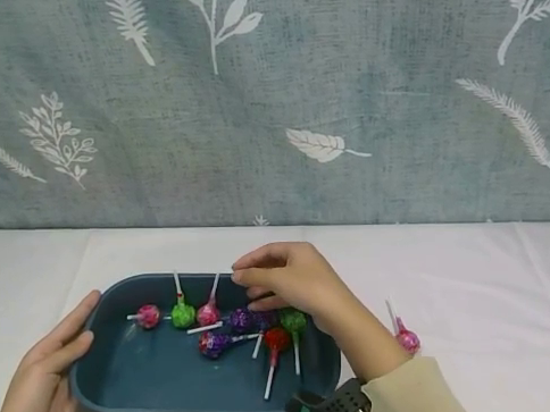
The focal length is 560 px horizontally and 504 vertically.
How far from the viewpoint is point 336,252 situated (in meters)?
0.709

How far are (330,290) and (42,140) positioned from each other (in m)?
0.395

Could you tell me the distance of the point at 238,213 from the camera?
0.741 meters

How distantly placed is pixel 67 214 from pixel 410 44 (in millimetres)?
497

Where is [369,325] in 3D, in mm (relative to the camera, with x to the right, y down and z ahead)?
(74, 103, 447)

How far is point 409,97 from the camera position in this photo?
1.967 feet

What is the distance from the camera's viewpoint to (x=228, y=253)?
2.397 ft

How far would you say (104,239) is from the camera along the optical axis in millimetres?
759

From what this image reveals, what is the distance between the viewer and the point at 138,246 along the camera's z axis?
0.746 meters

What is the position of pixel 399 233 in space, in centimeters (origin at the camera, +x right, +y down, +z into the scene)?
(16.2, 4.0, 73.3)

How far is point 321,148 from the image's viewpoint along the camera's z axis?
63.2 cm

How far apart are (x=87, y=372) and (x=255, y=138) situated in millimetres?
323

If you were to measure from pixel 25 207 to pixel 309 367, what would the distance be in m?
0.430

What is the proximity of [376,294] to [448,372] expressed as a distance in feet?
0.393

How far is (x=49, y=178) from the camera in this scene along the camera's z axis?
2.292ft

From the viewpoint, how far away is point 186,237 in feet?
2.476

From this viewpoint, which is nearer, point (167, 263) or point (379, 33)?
point (379, 33)

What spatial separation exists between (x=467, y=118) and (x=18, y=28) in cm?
48.0

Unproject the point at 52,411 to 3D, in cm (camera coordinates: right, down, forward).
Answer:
(-19.1, 19.6, 51.0)
